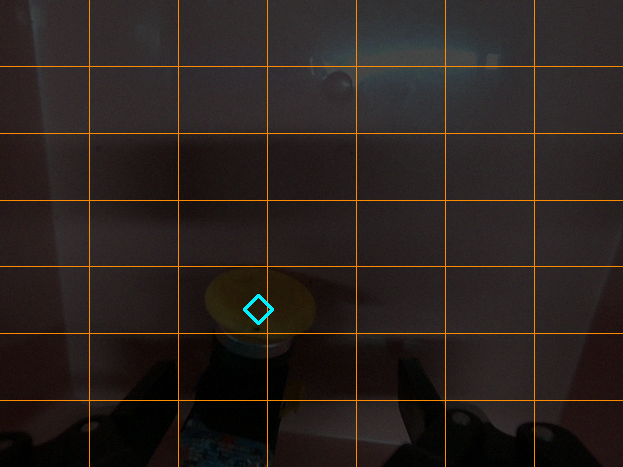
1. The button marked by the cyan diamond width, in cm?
3.9cm
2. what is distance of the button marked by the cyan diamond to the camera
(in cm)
12.9cm
